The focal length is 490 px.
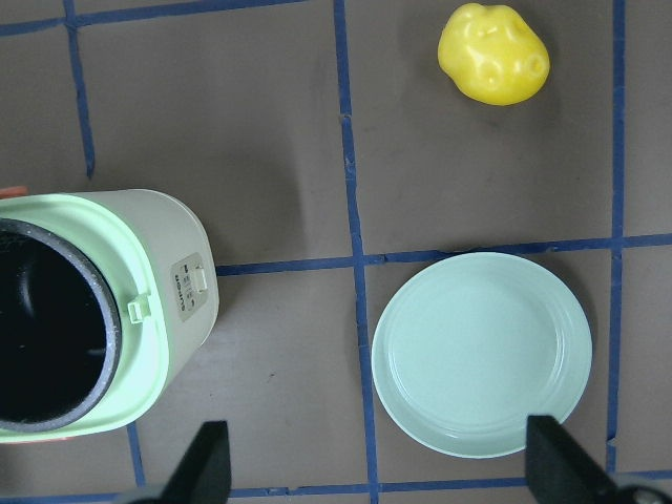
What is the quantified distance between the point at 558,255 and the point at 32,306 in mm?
455

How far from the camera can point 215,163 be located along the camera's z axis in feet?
1.473

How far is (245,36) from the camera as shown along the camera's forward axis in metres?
0.428

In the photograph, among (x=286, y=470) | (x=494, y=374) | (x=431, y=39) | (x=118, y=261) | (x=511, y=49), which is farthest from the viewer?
(x=286, y=470)

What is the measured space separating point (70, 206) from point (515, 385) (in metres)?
0.403

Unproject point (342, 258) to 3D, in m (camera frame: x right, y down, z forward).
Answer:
(0.001, 0.009, 0.459)

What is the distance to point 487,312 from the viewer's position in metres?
0.452

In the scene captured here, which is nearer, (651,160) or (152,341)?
(152,341)

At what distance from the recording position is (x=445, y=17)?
41.5 centimetres

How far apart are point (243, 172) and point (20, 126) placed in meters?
0.215

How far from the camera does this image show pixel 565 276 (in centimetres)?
45.0

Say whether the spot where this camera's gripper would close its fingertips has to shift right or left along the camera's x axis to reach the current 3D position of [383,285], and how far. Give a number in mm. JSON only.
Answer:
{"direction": "right", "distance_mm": 29}

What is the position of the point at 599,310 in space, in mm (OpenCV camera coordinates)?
(240, 57, 453)

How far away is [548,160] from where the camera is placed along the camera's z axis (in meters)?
0.432

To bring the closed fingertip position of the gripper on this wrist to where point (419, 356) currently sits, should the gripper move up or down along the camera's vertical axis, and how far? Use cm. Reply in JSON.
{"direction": "down", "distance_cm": 4.2}

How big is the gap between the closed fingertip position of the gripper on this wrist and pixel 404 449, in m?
0.363

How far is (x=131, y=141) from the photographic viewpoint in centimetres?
45.0

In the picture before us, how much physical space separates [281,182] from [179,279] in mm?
146

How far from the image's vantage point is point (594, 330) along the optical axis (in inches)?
17.98

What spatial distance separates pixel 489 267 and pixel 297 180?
0.627 ft

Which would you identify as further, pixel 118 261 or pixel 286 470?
pixel 286 470

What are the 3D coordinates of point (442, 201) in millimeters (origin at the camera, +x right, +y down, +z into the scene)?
(92, -44, 444)

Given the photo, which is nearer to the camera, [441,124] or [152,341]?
[152,341]

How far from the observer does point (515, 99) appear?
1.291ft

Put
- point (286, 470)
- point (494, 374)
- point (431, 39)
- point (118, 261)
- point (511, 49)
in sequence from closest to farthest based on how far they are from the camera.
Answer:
point (118, 261) < point (511, 49) < point (431, 39) < point (494, 374) < point (286, 470)

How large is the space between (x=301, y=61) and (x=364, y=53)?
5.6cm

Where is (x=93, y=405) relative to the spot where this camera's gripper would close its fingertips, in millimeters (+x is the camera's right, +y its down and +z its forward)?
(-169, 40, 148)
